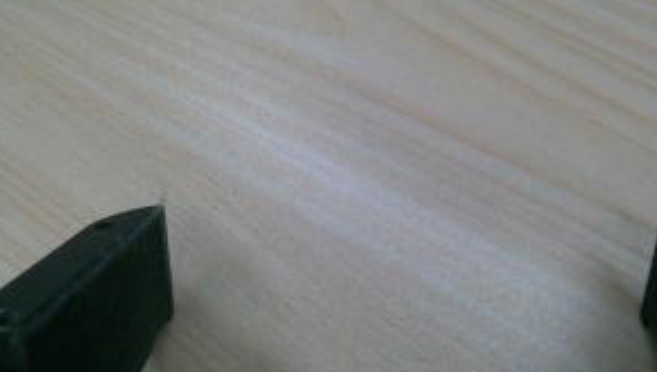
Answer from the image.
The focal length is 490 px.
> Depth of the spot at pixel x=445, y=193 from the viewer, in cm? Digits only.
10.8
> depth of the table at x=388, y=87
Give it in cm. Digits only.
12.2
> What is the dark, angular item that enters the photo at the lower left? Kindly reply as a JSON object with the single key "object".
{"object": "gripper finger"}
> Does the camera see the spot at pixel x=66, y=82 at a greater distance than the spot at pixel x=565, y=280?
yes
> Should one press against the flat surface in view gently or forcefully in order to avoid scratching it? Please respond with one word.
Gently
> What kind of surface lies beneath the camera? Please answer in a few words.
A light wood-grain surface
> Out of the spot at pixel x=624, y=268 and the spot at pixel x=78, y=284, which one is the farther away?
spot at pixel x=624, y=268
